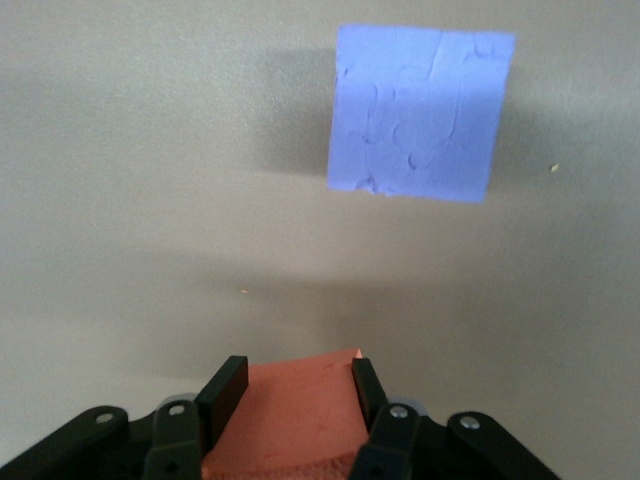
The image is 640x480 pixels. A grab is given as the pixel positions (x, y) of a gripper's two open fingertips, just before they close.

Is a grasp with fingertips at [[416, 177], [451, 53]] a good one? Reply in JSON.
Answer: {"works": false, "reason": "too_narrow"}

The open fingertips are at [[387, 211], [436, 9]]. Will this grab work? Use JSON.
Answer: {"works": true}

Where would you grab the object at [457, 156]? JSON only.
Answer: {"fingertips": [[311, 110], [502, 124]]}

